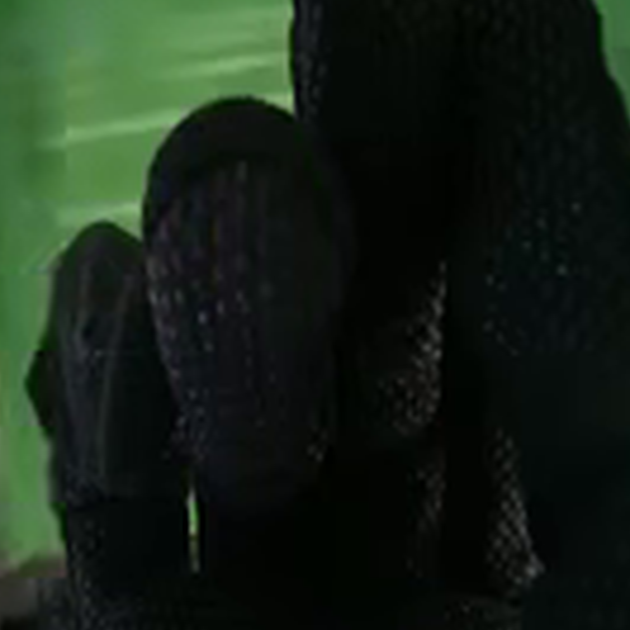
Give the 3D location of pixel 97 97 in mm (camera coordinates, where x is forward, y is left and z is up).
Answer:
(1207, 504, 284)

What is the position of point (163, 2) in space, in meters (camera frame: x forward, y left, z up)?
(1.188, 0.345, 0.401)

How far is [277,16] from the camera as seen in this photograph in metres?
1.238

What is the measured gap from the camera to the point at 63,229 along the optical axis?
1.256 meters

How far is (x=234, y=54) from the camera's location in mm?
1241

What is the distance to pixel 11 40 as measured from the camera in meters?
1.145

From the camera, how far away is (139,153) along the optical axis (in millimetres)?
1255

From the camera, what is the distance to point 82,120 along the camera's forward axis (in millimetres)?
1212

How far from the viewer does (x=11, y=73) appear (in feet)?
3.799

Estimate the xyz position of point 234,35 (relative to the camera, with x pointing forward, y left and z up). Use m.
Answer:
(1.230, 0.189, 0.368)

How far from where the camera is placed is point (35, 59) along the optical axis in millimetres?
1163

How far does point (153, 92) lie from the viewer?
122.9 centimetres
